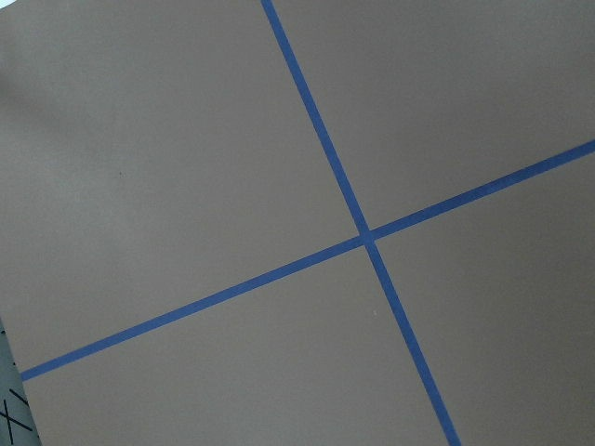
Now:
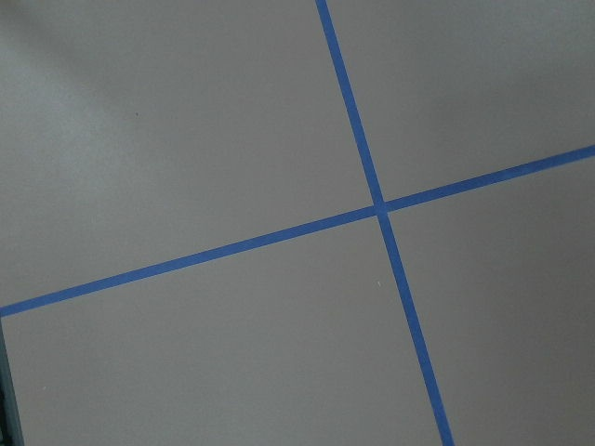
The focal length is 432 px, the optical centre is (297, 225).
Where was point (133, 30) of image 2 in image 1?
[107, 91]
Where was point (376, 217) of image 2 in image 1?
[363, 247]
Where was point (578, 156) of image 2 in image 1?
[563, 159]
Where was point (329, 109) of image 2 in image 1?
[304, 144]
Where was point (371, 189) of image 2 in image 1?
[355, 219]
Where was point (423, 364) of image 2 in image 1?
[428, 389]
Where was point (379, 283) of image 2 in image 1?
[375, 312]
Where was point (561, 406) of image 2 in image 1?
[574, 417]
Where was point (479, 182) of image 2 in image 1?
[463, 199]
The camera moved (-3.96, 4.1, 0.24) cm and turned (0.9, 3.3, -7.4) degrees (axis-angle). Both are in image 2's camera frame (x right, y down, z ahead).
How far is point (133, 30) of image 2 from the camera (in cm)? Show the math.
Match in image 1: (107, 91)
Lens distortion: small
Without the rotation = (107, 91) rotated by (-0.9, -3.3, 7.4) degrees = (97, 70)
Disparity in y = 70 - 30 = 40 px
Pixels from centre = 70 - 225 = -155 px
Depth = (focal length × move down - pixels from centre × move ahead) / disparity = (432 × 4.1 - (-155) × 0.24) / 40 = (1771.2 - (-37.2)) / 40 = 1808.4 / 40 = 45.2 cm
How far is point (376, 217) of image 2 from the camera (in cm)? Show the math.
Match in image 1: (363, 247)
Lens distortion: small
Without the rotation = (363, 247) rotated by (-0.9, -3.3, 7.4) degrees = (334, 260)
Disparity in y = 260 - 217 = 43 px
Pixels from centre = 260 - 225 = 35 px
Depth = (focal length × move down - pixels from centre × move ahead) / disparity = (432 × 4.1 - 35 × 0.24) / 43 = (1771.2 - 8.4) / 43 = 1762.8 / 43 = 41.0 cm
